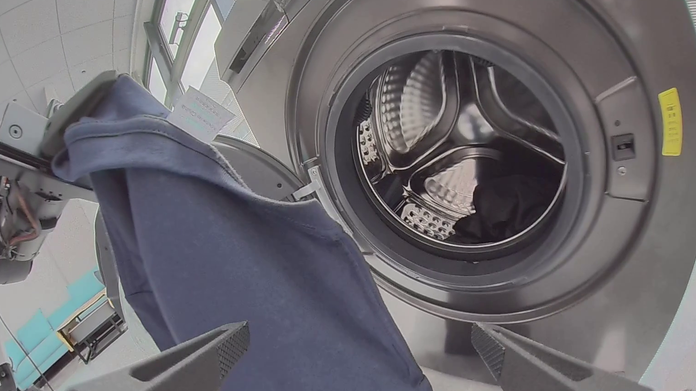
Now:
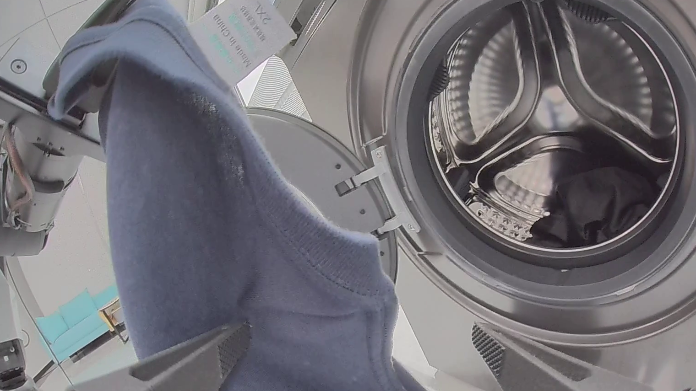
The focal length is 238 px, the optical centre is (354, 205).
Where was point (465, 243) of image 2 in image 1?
[391, 244]
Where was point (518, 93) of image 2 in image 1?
[441, 111]
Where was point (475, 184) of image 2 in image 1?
[408, 187]
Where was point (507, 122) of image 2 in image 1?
[433, 135]
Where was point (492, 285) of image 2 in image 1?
[414, 277]
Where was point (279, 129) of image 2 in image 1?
[227, 155]
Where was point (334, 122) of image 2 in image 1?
[275, 144]
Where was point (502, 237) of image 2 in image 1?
[422, 236]
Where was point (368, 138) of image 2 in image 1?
[305, 158]
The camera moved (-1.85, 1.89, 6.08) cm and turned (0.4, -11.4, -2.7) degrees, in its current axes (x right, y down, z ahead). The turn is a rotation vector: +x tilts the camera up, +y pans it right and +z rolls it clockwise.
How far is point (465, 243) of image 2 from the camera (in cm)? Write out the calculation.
In image 1: (391, 244)
Lens distortion: too large to triangulate
Depth by eye ≈ 29.2 cm
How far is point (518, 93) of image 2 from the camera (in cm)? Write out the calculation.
In image 1: (441, 111)
Lens distortion: too large to triangulate
Depth by eye ≈ 36.3 cm
